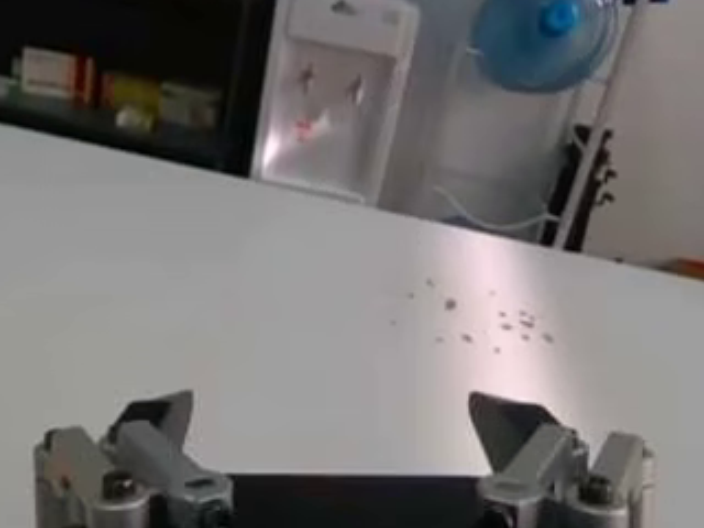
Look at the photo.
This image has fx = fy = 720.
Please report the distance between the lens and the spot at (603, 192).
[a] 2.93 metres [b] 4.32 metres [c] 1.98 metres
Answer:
[c] 1.98 metres
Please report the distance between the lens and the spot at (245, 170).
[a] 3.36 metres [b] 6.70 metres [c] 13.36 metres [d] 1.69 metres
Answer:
[d] 1.69 metres
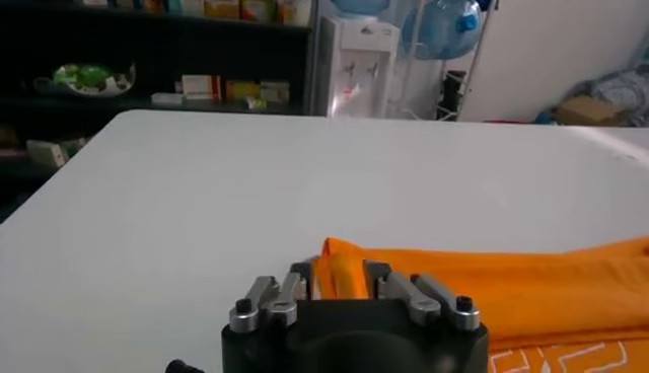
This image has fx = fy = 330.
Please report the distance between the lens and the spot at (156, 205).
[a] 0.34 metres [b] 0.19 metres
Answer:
[a] 0.34 metres
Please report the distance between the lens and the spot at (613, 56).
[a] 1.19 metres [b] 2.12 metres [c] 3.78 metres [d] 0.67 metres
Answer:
[b] 2.12 metres
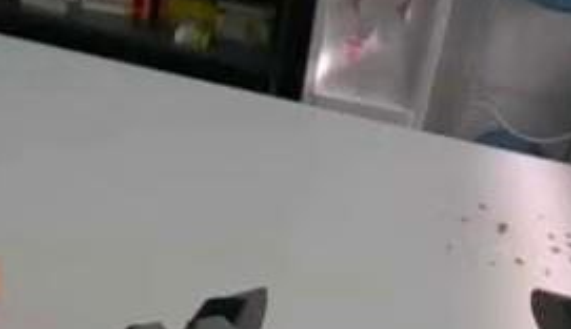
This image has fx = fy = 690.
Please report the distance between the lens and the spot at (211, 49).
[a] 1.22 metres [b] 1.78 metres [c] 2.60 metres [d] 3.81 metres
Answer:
[b] 1.78 metres
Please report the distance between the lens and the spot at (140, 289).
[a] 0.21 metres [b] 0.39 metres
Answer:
[b] 0.39 metres
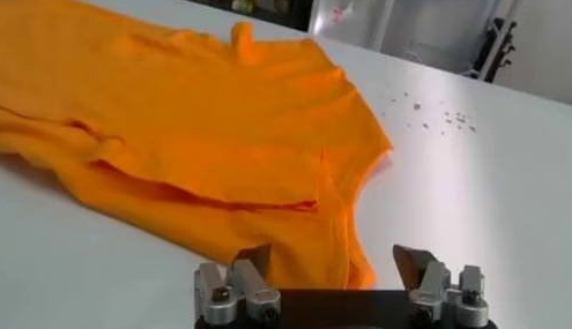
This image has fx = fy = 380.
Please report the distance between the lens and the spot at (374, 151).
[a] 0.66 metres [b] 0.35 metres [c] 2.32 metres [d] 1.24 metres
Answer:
[b] 0.35 metres
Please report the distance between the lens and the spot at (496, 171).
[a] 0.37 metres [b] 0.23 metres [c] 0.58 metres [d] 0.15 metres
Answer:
[a] 0.37 metres
